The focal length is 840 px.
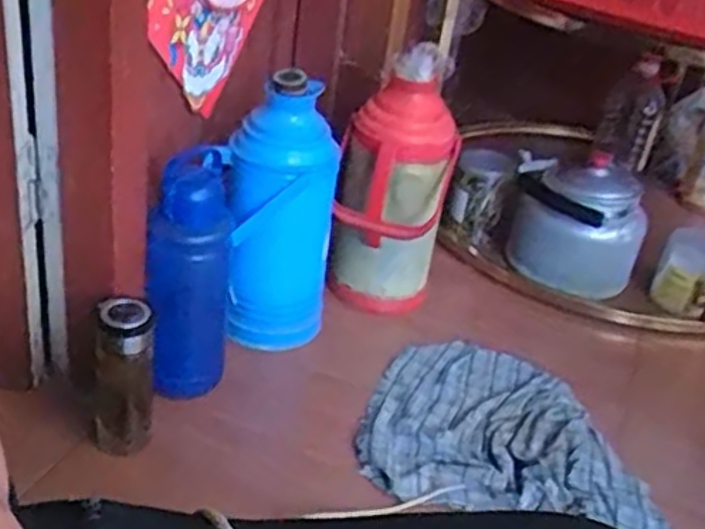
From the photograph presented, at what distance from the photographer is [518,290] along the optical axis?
137.6 cm

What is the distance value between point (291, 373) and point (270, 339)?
0.056 metres

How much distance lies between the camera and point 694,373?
53.51 inches

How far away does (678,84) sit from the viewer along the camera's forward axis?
1574mm

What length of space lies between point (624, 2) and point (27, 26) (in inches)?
28.31

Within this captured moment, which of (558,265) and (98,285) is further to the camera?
(558,265)

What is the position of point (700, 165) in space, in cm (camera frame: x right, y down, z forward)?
(77.8, -22.3, 190.7)

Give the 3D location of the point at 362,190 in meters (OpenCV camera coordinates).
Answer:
(0.014, -0.105, 1.191)

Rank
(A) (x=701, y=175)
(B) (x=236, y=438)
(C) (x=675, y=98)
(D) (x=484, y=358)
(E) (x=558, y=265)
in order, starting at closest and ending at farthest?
(B) (x=236, y=438) < (D) (x=484, y=358) < (E) (x=558, y=265) < (C) (x=675, y=98) < (A) (x=701, y=175)

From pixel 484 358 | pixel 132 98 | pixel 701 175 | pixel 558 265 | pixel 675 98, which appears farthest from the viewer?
pixel 701 175

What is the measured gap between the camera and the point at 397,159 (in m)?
1.176

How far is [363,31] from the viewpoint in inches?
50.10

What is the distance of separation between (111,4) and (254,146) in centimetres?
30.5

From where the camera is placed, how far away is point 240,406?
1.084m

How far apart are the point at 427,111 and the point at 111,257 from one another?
46.8cm

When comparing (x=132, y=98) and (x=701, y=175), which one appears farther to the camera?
(x=701, y=175)

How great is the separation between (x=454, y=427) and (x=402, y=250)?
0.253m

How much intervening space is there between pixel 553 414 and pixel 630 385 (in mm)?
221

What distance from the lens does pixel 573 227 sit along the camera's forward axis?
136.6 centimetres

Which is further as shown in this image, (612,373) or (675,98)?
(675,98)

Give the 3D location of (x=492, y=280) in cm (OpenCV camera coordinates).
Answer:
(23.1, 2.6, 138.7)

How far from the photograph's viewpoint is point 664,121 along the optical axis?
1.791 metres

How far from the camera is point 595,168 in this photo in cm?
143.0
